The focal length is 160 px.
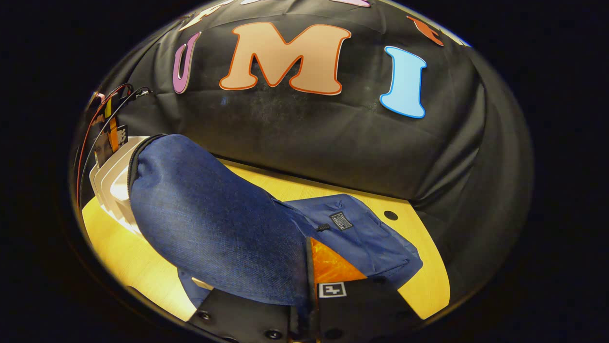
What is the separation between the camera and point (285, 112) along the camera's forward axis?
0.453 m

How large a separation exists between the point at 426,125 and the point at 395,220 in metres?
0.404

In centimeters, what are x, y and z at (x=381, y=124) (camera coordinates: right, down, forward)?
(24.9, -17.2, 44.0)

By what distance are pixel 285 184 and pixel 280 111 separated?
0.915 feet

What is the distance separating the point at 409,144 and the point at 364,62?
349 mm

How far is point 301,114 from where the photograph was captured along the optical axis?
452 millimetres

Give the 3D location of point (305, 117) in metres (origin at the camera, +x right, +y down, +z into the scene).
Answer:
(0.004, -0.187, 0.457)

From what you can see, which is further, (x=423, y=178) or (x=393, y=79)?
(x=423, y=178)

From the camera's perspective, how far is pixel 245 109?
0.454 m

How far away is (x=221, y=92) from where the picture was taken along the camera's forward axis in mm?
420

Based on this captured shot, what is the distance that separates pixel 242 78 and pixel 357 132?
42.3 centimetres

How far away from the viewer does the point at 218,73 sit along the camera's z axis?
37.5cm

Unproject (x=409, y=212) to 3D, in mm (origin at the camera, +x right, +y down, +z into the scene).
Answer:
(427, 185, 508)

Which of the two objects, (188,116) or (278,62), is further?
(188,116)

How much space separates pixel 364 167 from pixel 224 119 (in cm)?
53.5

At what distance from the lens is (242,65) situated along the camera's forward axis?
1.187 feet

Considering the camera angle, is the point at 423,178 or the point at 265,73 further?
the point at 423,178

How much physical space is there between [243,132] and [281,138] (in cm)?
14.0

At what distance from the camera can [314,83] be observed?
0.396 meters

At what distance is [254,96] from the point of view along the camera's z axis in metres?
0.429

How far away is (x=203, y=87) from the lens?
403 millimetres
